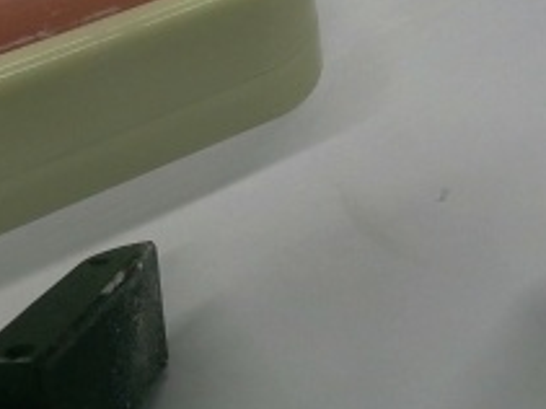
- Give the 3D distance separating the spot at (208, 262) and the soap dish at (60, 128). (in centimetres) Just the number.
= 3.6
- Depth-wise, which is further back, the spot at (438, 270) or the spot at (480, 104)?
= spot at (480, 104)
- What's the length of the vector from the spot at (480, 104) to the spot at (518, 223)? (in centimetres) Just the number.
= 3.2
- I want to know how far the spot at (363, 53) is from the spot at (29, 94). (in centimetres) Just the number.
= 7.6
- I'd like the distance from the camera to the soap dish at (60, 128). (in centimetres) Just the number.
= 10.6
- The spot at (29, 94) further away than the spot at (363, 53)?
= No
